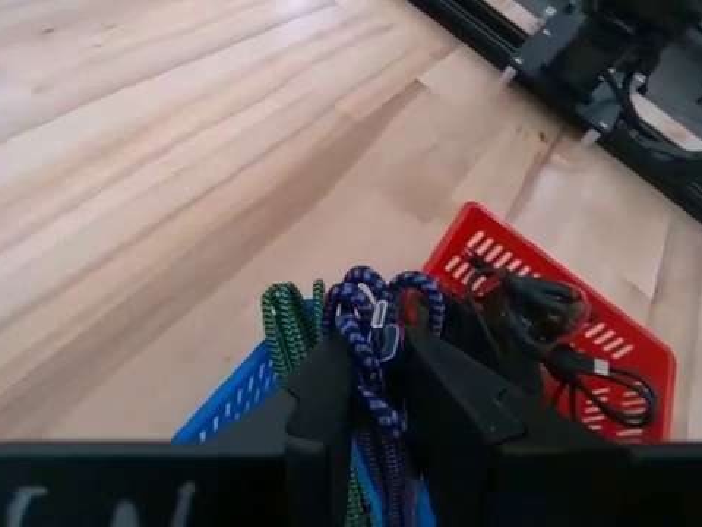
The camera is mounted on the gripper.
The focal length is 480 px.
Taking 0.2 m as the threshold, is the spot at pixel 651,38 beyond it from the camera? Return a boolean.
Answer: true
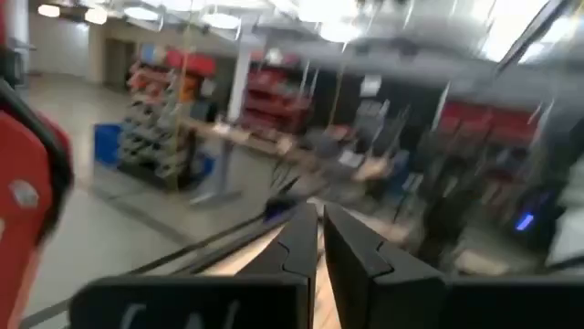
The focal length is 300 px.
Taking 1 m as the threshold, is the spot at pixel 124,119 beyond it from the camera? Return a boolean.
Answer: true
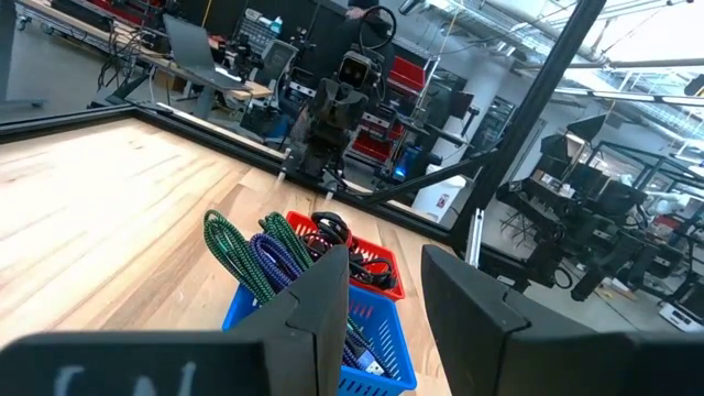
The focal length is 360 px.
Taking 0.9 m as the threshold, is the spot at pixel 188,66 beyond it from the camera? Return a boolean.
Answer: true
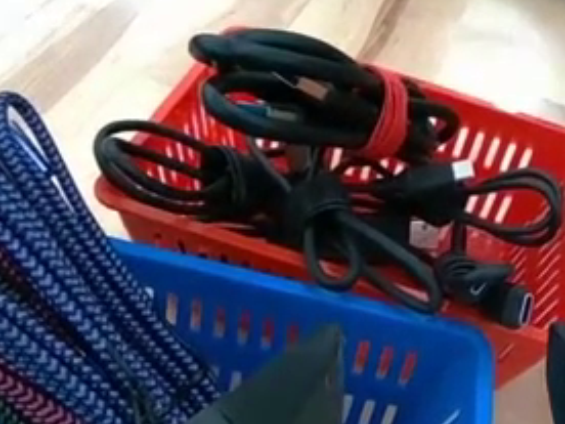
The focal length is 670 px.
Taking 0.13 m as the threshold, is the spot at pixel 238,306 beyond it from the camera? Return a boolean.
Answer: true
